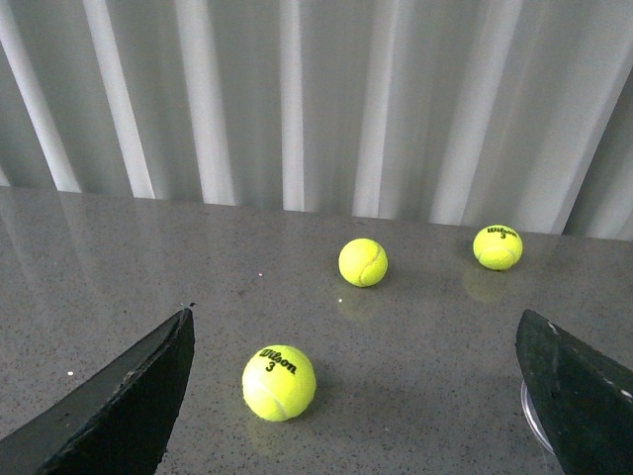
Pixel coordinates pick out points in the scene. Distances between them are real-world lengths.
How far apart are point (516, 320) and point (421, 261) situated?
161mm

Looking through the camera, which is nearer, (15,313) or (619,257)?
(15,313)

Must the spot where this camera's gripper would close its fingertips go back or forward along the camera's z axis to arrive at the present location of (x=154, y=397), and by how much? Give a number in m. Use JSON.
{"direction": "back", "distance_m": 0.022}

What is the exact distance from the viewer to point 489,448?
0.357 metres

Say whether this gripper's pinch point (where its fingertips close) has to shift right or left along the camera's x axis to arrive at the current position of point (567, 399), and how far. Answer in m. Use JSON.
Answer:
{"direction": "right", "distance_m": 0.044}

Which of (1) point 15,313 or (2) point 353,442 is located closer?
(2) point 353,442

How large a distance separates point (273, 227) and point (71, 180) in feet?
1.446

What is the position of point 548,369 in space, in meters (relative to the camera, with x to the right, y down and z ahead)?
(0.052, 0.028, 0.087)

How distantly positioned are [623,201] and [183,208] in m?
0.778

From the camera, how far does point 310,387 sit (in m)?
0.362

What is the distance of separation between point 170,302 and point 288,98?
36.6 centimetres

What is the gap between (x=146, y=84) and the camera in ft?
2.187

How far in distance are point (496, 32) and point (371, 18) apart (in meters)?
0.177

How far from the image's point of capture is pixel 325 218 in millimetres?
731

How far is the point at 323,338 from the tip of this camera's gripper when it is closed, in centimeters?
37.8

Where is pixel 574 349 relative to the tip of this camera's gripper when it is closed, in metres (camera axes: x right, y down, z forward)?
(0.045, 0.001, -0.020)

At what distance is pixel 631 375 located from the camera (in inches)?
2.96

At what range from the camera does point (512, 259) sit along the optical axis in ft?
1.913

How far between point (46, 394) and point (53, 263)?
25.6 cm

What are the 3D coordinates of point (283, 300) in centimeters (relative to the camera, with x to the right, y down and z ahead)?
(-4.3, 7.5, 52.6)

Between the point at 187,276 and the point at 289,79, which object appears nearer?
the point at 187,276

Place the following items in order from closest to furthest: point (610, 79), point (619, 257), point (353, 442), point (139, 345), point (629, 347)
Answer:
1. point (139, 345)
2. point (353, 442)
3. point (629, 347)
4. point (610, 79)
5. point (619, 257)

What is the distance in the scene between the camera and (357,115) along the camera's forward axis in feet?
2.122

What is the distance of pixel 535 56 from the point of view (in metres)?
0.575

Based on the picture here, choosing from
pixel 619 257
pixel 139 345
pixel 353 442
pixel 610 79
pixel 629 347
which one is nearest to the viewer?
pixel 139 345

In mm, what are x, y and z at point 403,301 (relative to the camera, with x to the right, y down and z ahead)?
(117, 78, 533)

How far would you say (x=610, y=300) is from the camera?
54.7cm
